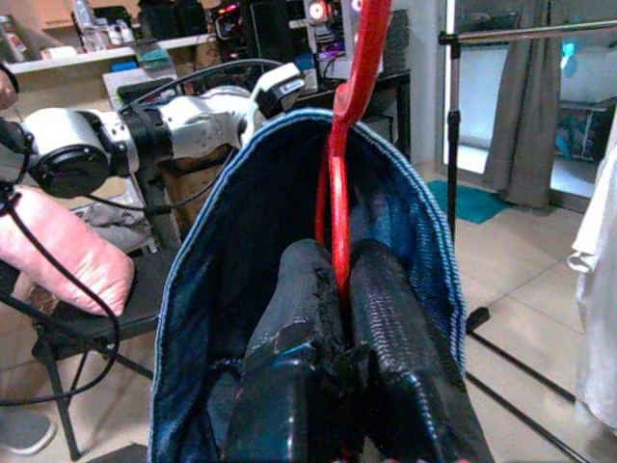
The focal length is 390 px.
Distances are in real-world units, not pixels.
The distance separating pixel [318, 214] and pixel [555, 399] is roughly 1101 mm.
In this image, the depth of pixel [52, 175] is roughly 331 mm.
The straight-line distance between pixel [52, 175] and pixel [314, 116] is 314 mm.
Measured from the camera, pixel [325, 276] is 75 mm away.
In camera coordinates, pixel [318, 214] has a depth of 124 mm.
The extra depth of pixel [314, 116] over pixel [362, 267] is 32 mm.
Measured in 3D, the distance from pixel [362, 267] to pixel [325, 276] is 8 mm.
Measured from the camera, pixel [555, 399] is 944 mm away.
